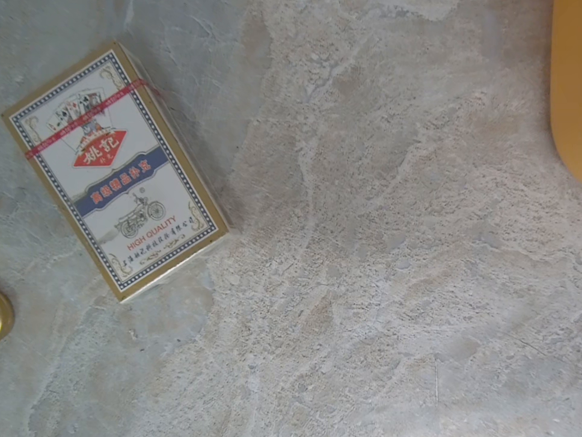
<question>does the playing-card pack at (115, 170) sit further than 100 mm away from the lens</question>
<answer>Yep</answer>
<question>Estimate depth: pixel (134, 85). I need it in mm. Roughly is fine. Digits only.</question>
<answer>194</answer>
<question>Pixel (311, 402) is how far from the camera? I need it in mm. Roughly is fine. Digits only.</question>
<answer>195</answer>
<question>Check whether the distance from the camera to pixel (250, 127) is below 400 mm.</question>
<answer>Yep</answer>
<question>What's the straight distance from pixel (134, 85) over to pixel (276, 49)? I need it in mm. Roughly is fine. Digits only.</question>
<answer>62</answer>
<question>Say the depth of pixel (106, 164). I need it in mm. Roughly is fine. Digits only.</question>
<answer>195</answer>
